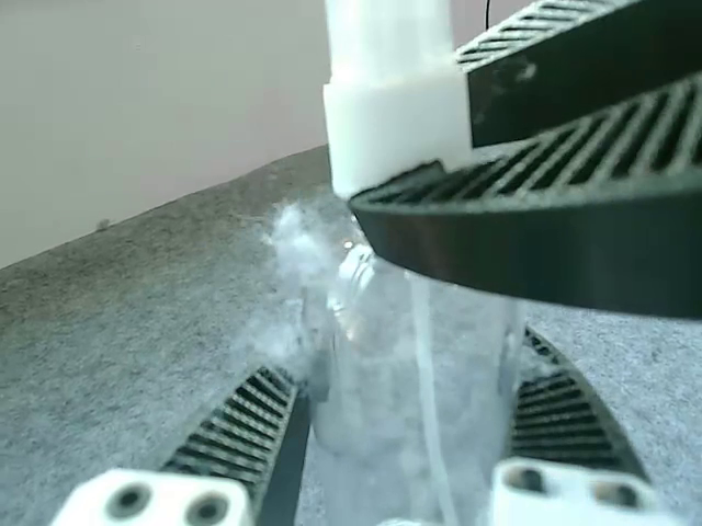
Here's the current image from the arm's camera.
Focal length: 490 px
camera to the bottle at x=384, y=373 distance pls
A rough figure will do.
It's 10 centimetres away.

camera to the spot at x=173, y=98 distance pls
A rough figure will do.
It's 48 centimetres away.

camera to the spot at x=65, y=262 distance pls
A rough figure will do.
It's 44 centimetres away.

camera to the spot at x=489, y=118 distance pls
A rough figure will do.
It's 10 centimetres away.

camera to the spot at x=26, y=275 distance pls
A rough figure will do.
It's 43 centimetres away.

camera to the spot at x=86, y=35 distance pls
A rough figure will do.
It's 41 centimetres away.

